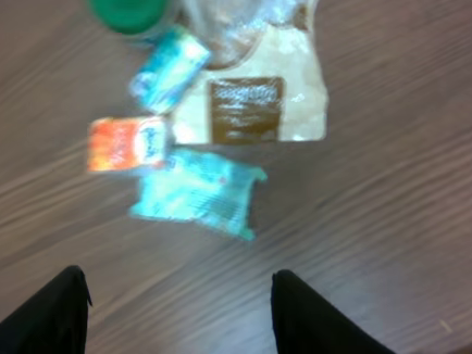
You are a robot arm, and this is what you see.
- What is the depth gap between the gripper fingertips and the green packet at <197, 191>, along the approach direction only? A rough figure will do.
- 22 centimeters
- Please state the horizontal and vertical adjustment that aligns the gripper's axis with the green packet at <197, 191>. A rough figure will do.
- right: 1 centimeter, down: 10 centimeters
